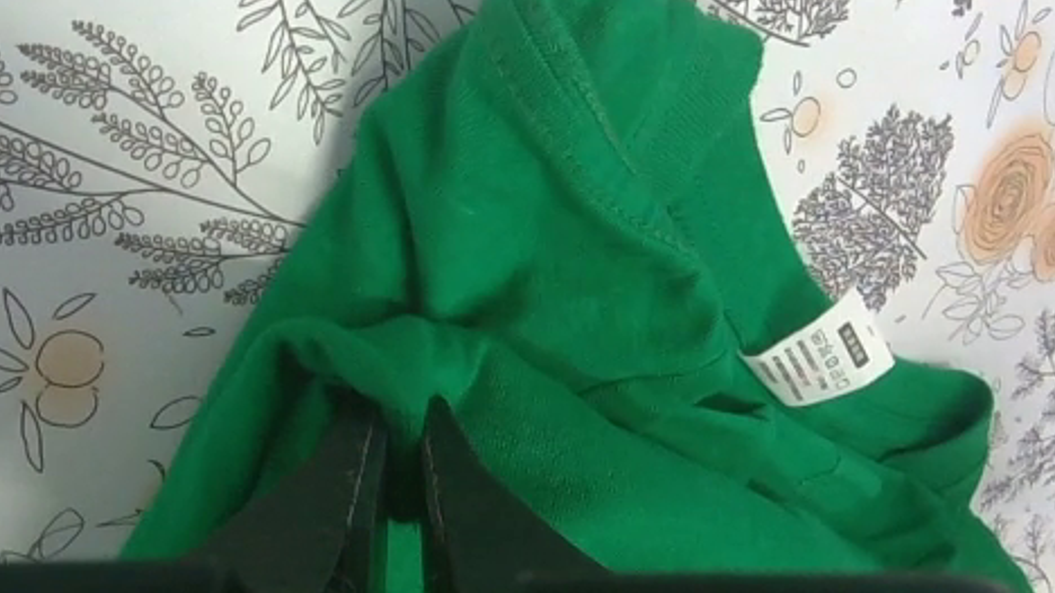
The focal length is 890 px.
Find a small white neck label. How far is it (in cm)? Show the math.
Location: (826, 361)
Edges: (772, 390), (875, 329)
Size in the image = sqrt((875 - 772)^2 + (390 - 329)^2) = 120 px
Real size ≈ 2.9 cm
Distance from the camera = focal length * real size / size in the image = 890 * 2.9 / 120 = 21.5 cm
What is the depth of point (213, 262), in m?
0.15
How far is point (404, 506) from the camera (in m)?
0.13
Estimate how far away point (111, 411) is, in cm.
14.8
